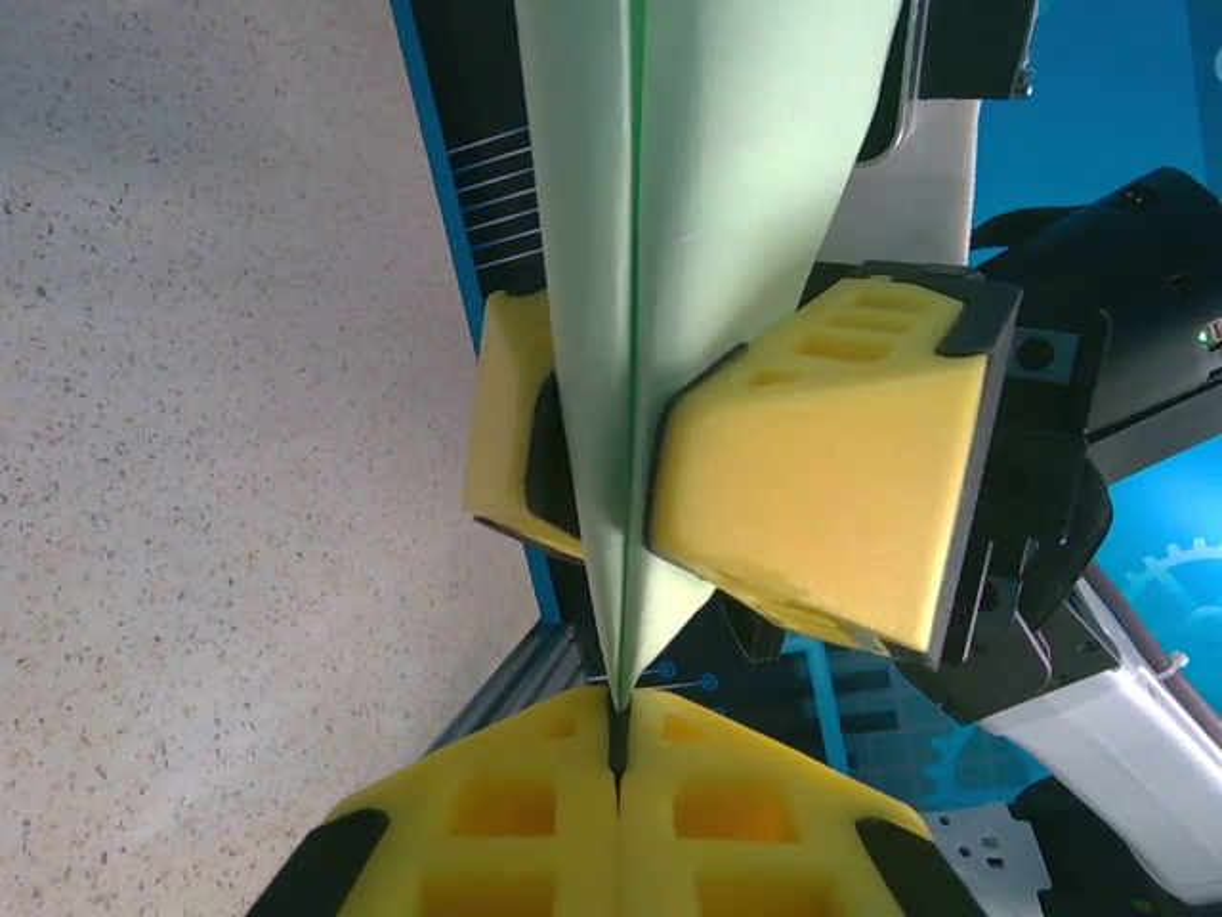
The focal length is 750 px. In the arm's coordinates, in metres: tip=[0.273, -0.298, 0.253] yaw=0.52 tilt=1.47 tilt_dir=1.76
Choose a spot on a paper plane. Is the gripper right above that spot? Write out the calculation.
Paper plane: pixel (631, 287)
Going straight down, the gripper lands: left of the picture
Error right in the picture ≈ -0.046 m, after correcting for the viewing angle (in raw pixels, the point is right of the landing spot)
Error up in the picture ≈ 0.025 m
Picture right, in the arm's axes = (cos(yaw), sin(yaw)) = (cos(0.52), sin(0.52)) = (0.868, 0.497)
Picture up, in the arm's axes = (-sin(yaw), cos(yaw)) = (-0.497, 0.868)
Move = error right * picture right + error up * picture up = -0.046 * (0.868, 0.497) + 0.025 * (-0.497, 0.868) = (-0.052, -0.001) m
Target = tip + move = (0.273, -0.298) + (-0.052, -0.001) = (0.221, -0.299) m
Length of the move = sqrt((-0.052)^2 + (-0.001)^2) = 0.052 m
Lined up (within 0.02 m)? 0.052 >= 0.02, so no
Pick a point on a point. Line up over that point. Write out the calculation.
Point: pixel (623, 673)
Going straight down, the gripper lands: left of the picture
Error right in the picture ≈ -0.014 m, after correcting for the viewing angle (in raw pixels, the point is right of the landing spot)
Error up in the picture ≈ 0.000 m
Picture right, in the arm's axes = (cos(yaw), sin(yaw)) = (cos(0.52), sin(0.52)) = (0.868, 0.497)
Picture up, in the arm's axes = (-sin(yaw), cos(yaw)) = (-0.497, 0.868)
Move = error right * picture right + error up * picture up = -0.014 * (0.868, 0.497) + 0.000 * (-0.497, 0.868) = (-0.012, -0.007) m
Target = tip + move = (0.273, -0.298) + (-0.012, -0.007) = (0.261, -0.305) m
Length of the move = sqrt((-0.012)^2 + (-0.007)^2) = 0.014 m
Lined up before the move (within 0.02 m)? 0.014 < 0.02, so yes
